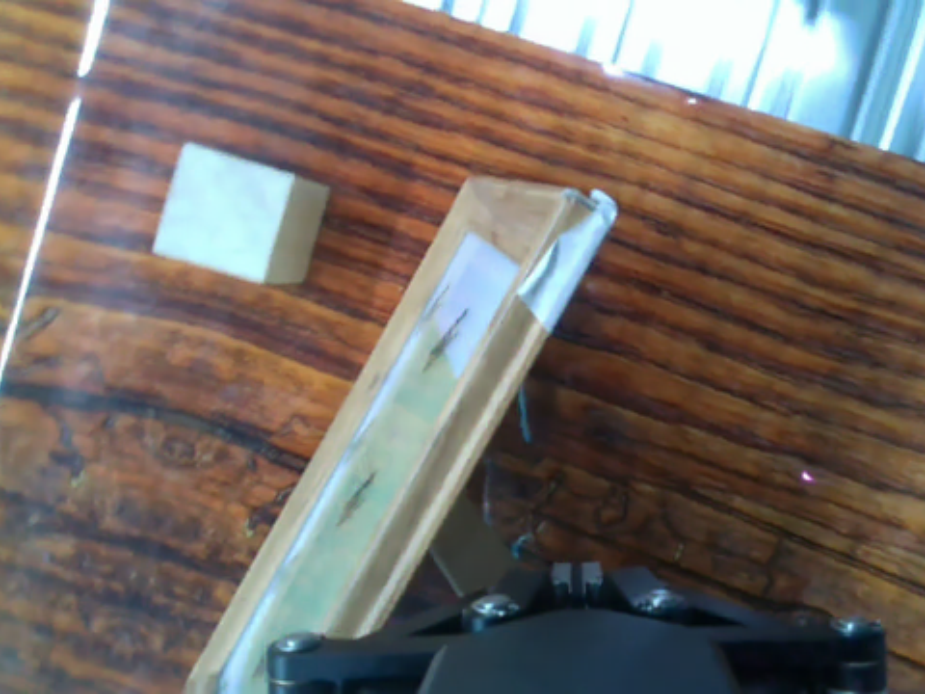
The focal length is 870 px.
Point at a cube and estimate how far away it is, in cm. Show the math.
Pixel: (243, 209)
Edge pixels: (169, 197), (315, 239)
Size in pixels = √((315 − 169)² + (239 − 197)²) = 152 px
True size ≈ 7.7 cm
Distance = focal length × true size ÷ size in pixels = 870 × 7.7 ÷ 152 = 44.1 cm
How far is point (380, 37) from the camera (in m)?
0.494
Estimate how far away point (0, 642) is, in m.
0.513
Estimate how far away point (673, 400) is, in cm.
51.2
